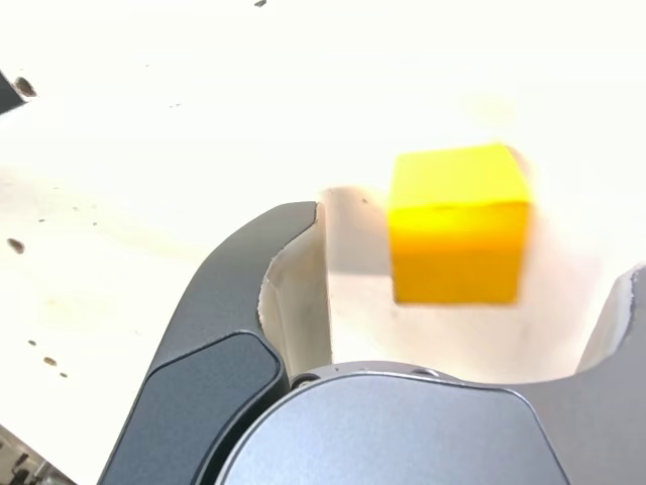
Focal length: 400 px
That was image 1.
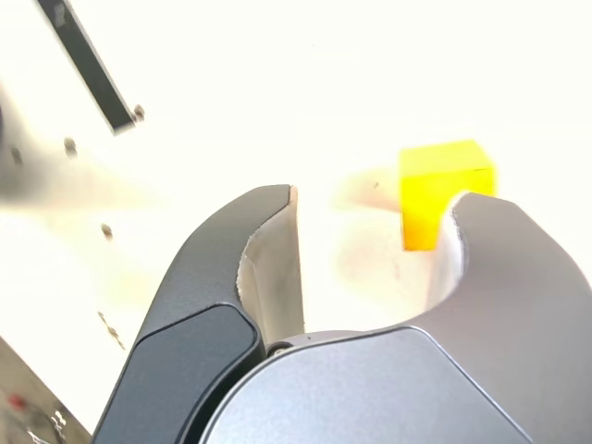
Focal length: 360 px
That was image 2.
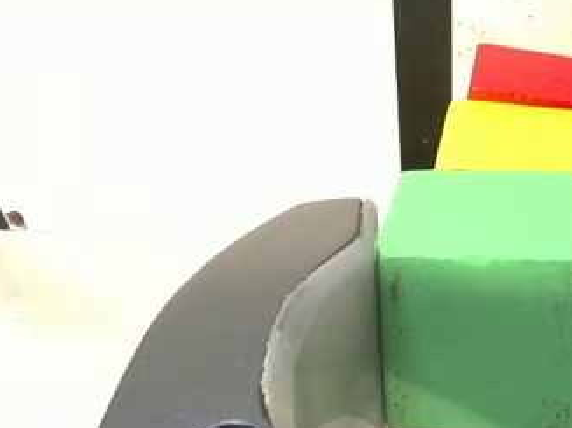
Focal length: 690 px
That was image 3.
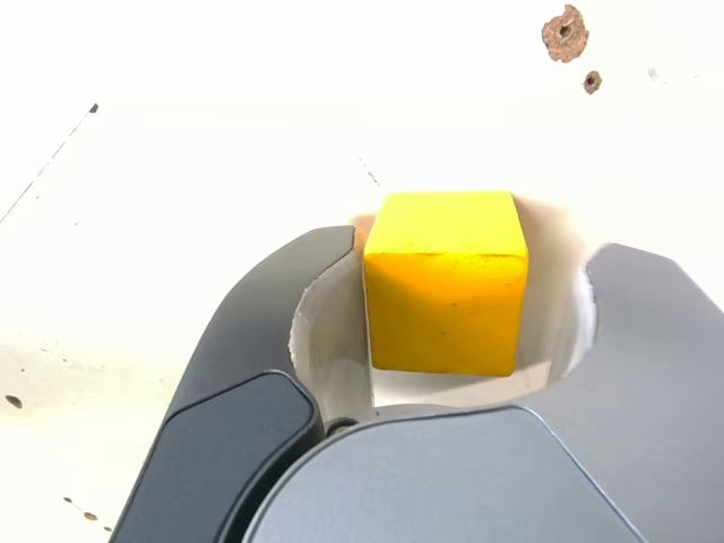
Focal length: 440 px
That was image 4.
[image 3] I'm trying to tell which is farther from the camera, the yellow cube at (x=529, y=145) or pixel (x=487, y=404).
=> The yellow cube at (x=529, y=145)
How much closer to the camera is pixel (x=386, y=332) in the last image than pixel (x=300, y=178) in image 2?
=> 10.0 centimetres
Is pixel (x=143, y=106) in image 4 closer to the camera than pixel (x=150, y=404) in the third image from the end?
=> No
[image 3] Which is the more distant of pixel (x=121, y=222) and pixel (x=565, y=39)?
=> Pixel (x=121, y=222)
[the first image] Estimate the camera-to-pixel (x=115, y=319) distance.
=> Around 24.8 centimetres
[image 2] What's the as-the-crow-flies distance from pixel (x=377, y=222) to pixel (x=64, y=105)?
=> Around 21.3 centimetres
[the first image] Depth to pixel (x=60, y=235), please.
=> Around 21.3 centimetres
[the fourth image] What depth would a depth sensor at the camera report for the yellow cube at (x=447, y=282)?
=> Around 10.8 centimetres
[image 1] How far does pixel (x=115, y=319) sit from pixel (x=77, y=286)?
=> Around 3.1 centimetres
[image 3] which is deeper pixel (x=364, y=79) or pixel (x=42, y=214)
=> Pixel (x=42, y=214)
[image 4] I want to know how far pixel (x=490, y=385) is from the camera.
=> Around 17.9 centimetres
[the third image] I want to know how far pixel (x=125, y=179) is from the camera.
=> Around 27.6 centimetres
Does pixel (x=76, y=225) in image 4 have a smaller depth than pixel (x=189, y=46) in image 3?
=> Yes
